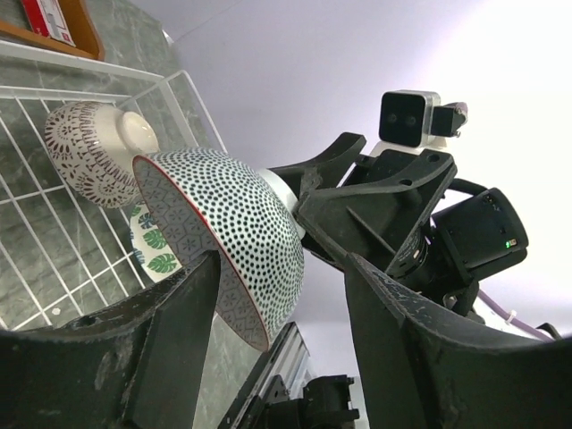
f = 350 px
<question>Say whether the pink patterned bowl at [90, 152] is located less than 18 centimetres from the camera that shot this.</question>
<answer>No.</answer>
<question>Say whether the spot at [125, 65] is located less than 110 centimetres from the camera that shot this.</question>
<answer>Yes.</answer>
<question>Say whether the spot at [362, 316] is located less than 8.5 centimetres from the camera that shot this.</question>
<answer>No.</answer>
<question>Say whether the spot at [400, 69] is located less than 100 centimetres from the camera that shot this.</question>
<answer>Yes.</answer>
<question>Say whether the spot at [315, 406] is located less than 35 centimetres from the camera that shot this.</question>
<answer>No.</answer>
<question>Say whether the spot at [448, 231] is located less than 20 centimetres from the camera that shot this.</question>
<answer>No.</answer>
